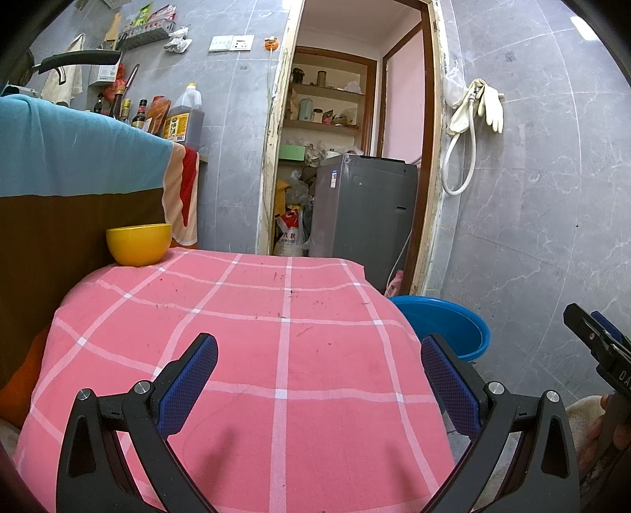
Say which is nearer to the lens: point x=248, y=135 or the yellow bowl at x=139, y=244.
yellow bowl at x=139, y=244
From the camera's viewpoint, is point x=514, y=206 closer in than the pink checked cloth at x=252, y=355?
No.
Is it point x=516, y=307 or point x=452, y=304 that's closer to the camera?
point x=452, y=304
